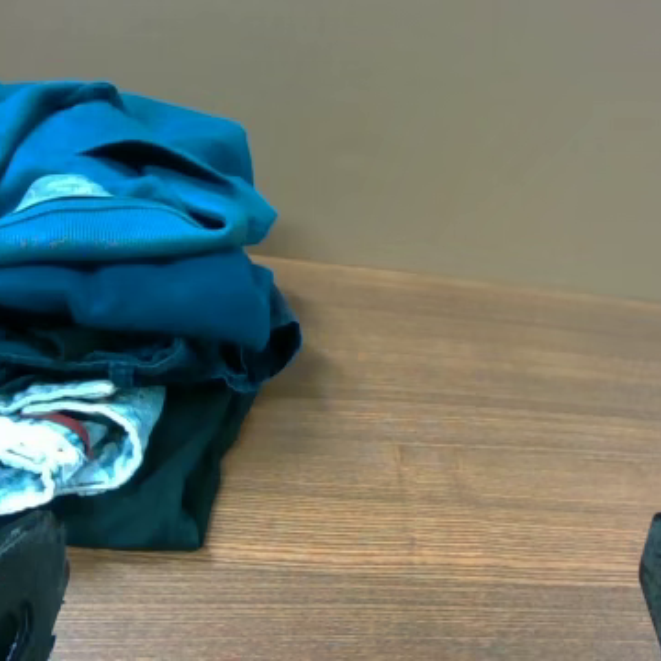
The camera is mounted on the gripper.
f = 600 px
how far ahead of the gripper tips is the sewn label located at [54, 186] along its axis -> The sewn label located at [54, 186] is 21.7 cm ahead.
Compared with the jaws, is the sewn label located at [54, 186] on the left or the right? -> The answer is left.
